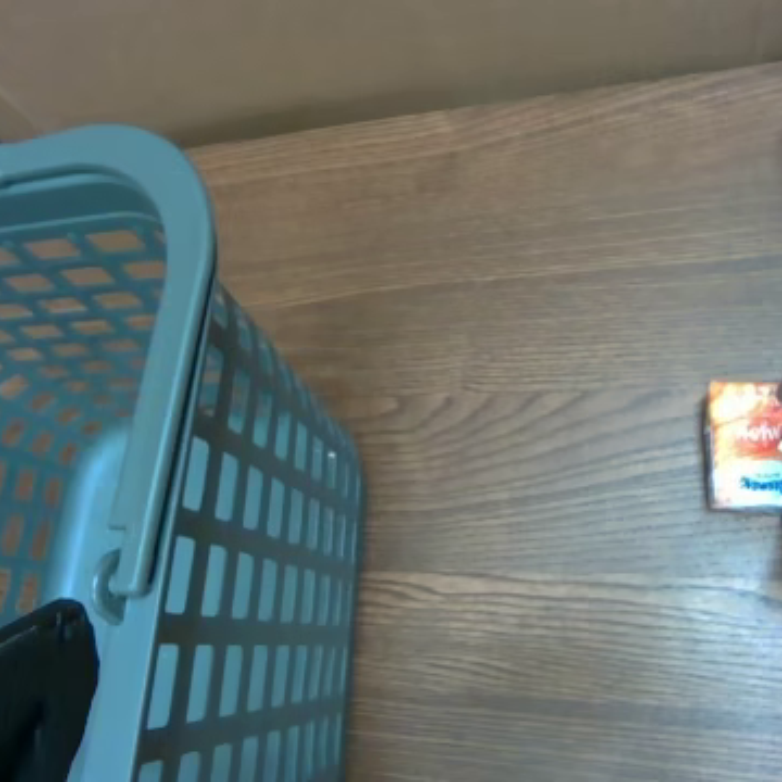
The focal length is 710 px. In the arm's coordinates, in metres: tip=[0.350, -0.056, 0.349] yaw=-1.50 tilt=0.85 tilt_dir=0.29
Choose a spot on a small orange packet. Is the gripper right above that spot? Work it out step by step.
Small orange packet: at (761, 476)
Going straight down, the gripper lands at: (590, 663)
Offset right in the image: about 0.103 m
Offset up in the image: about 0.100 m
Image right, in the arm's axes = (cos(yaw), sin(yaw)) = (cos(-1.50), sin(-1.50)) = (0.071, -0.997)
Image up, in the arm's axes = (-sin(yaw), cos(yaw)) = (0.997, 0.071)
Move = offset right * image right + offset up * image up = 0.103 * (0.071, -0.997) + 0.100 * (0.997, 0.071) = (0.107, -0.096) m
Goal = tip + move = (0.350, -0.056) + (0.107, -0.096) = (0.457, -0.152) m
Distance to move = sqrt(0.107^2 + (-0.096)^2) = 0.144 m
Lined up (within 0.02 m)? 0.144 >= 0.02, so no
